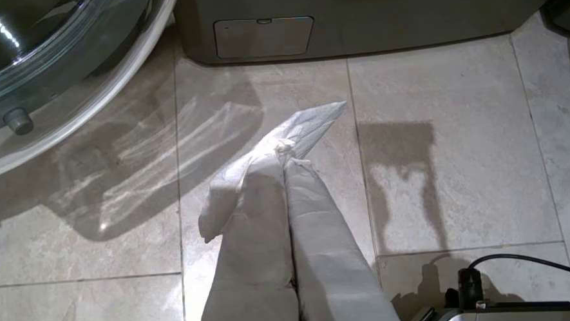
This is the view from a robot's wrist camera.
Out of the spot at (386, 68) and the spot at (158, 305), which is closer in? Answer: The spot at (158, 305).
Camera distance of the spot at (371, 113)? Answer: 830 millimeters.
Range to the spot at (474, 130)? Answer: 837 millimeters.
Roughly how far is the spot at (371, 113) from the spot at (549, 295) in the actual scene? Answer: 446 millimeters.
